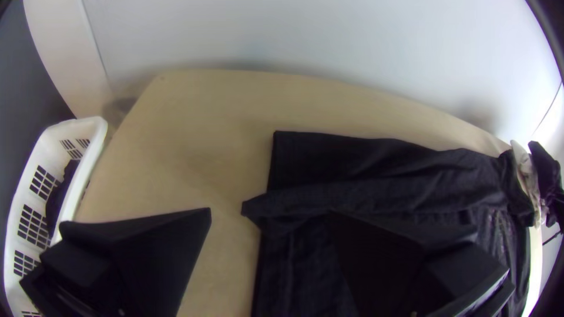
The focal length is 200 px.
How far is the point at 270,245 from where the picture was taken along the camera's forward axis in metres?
0.181

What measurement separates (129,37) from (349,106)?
1.933 feet

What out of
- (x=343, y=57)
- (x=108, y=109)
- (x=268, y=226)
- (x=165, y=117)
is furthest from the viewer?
(x=108, y=109)

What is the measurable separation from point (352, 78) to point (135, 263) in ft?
1.702

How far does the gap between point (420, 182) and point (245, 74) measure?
327 mm

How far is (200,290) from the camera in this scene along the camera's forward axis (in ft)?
0.516

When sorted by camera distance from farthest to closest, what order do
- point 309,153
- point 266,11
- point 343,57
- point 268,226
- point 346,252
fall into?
1. point 343,57
2. point 266,11
3. point 309,153
4. point 268,226
5. point 346,252

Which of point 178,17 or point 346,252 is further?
point 178,17

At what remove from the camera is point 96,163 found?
0.233 m

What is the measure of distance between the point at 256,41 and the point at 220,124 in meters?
0.259

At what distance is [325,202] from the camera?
0.635 feet

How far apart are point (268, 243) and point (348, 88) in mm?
290

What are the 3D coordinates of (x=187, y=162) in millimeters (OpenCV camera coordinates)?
(-98, 1, 236)

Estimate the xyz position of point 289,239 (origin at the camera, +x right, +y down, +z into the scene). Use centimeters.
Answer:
(2.1, 7.4, 18.4)

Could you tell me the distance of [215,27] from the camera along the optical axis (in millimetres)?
375

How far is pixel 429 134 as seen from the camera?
0.272 meters

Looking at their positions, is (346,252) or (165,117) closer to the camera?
(346,252)

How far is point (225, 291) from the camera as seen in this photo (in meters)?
0.158

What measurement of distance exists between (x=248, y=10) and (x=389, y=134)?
0.364 metres

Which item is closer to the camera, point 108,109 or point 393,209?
point 393,209

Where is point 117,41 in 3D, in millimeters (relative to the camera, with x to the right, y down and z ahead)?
(-445, -359, 394)

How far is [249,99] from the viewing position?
29.9 centimetres

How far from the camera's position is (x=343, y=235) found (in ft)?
0.286
